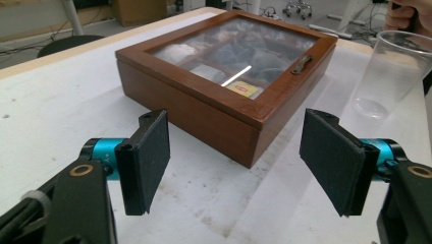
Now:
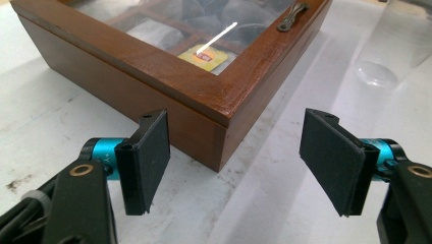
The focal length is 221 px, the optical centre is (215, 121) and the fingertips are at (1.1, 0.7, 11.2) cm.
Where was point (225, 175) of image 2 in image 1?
[255, 171]
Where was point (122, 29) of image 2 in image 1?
[187, 69]
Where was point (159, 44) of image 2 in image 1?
[212, 79]
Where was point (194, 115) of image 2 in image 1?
[238, 124]
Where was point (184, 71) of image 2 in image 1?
[232, 96]
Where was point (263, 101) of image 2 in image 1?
[281, 122]
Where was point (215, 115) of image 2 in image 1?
[253, 122]
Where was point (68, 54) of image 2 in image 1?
[147, 85]
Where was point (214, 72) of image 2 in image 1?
[251, 98]
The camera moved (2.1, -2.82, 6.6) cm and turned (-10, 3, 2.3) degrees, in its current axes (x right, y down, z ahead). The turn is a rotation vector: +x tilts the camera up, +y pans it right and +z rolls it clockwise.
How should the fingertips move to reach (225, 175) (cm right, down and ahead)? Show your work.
In image 1: (255, 171)
Lens distortion: small
Corrected for the turn = (255, 171) rotated by (10, -3, -2.3) degrees = (244, 130)
Parallax in y = 130 - 175 = -45 px
Pixels from centre = 130 - 121 = 9 px
Depth = (focal length * move down - pixels from centre * move ahead) / parallax = (221 * (-2.82) - 9 * 6.6) / (-45) = (-623.22 - 59.4) / (-45) = -682.62 / (-45) = 15.2 cm
Right of the camera = (x - centre x) * depth / focal length = (225 - 215) * 15.2 / 221 = 0.7 cm
Down from the camera = (y - centre y) * depth / focal length = (175 - 121) * 15.2 / 221 = 3.7 cm
Offset = (right, down, depth) - fingertips = (0.7, 3.7, 15.2) - (1.1, 0.7, 11.2) = (-0.4, 3.0, 4.0) cm
Is that point where the fingertips would close? no
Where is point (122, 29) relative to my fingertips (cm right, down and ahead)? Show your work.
In image 1: (187, 69)
Lens distortion: small
Corrected for the turn = (187, 69) rotated by (10, -3, -2.3) degrees = (170, 27)
Parallax in x = 170 - 122 = 48 px
Pixels from centre = 170 - 215 = -45 px
Depth = (focal length * move right - pixels from centre * move ahead) / parallax = (221 * 2.1 - (-45) * 6.6) / 48 = (464.1 - (-297)) / 48 = 761.1 / 48 = 15.9 cm
Right of the camera = (x - centre x) * depth / focal length = (122 - 215) * 15.9 / 221 = -6.7 cm
Down from the camera = (y - centre y) * depth / focal length = (29 - 121) * 15.9 / 221 = -6.6 cm
Offset = (right, down, depth) - fingertips = (-6.7, -6.6, 15.9) - (1.1, 0.7, 11.2) = (-7.8, -7.3, 4.7) cm
Is that point where the fingertips would close? no
